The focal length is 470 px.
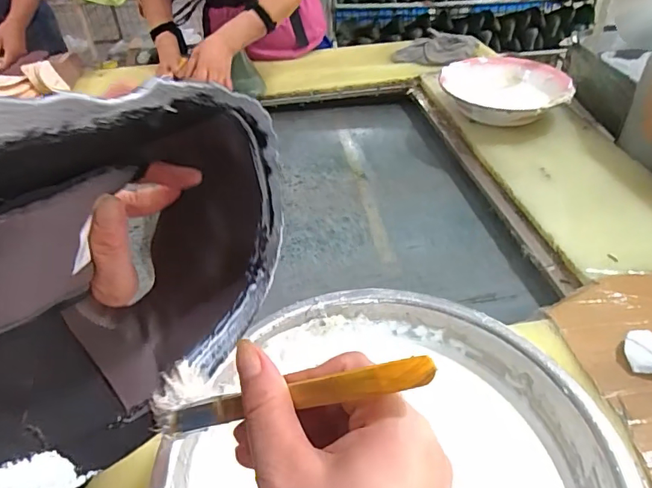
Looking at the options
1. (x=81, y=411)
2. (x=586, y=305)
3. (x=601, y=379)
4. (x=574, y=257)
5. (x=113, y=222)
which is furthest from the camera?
(x=574, y=257)

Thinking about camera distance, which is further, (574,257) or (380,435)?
(574,257)

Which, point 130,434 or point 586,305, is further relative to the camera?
point 586,305

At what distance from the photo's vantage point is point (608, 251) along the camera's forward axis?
0.659 metres

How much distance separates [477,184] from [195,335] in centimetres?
69.9

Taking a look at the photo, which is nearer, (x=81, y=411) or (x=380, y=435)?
(x=380, y=435)

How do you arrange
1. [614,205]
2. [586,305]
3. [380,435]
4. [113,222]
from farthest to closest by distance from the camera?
[614,205] > [586,305] > [113,222] > [380,435]

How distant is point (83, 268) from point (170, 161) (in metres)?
0.075

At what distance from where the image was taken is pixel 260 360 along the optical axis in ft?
0.680

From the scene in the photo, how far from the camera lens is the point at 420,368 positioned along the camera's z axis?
173mm

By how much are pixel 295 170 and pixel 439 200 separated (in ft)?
0.950

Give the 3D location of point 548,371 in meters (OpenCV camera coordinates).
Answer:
(0.192, 0.110, 0.411)

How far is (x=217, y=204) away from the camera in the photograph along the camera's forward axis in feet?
0.953

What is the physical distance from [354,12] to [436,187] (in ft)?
4.885

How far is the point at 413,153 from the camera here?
0.993 m

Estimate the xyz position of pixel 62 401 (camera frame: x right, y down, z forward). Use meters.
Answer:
(-0.111, 0.066, 0.196)

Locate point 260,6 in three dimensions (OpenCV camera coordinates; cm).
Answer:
(-14.2, -51.1, 101.2)

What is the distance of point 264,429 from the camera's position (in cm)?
18.4

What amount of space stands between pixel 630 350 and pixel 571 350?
5.7 centimetres

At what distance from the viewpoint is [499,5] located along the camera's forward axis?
1.820 m

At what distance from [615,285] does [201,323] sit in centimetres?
55.2

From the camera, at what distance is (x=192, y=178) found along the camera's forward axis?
0.270m

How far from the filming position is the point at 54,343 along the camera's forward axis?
0.690 feet
